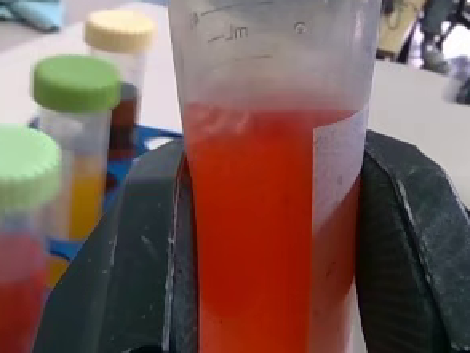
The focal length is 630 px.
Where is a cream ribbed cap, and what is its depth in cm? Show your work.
Position in the image: (125, 32)
Edge pixels: (85, 31), (154, 31)
Size in pixels = 154 - 85 = 69 px
Real size: about 3.3 cm
Distance = focal length * real size / size in pixels = 630 * 3.3 / 69 = 30.1 cm
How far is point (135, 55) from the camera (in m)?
0.311
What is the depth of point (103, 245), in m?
0.070
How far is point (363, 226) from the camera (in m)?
0.084
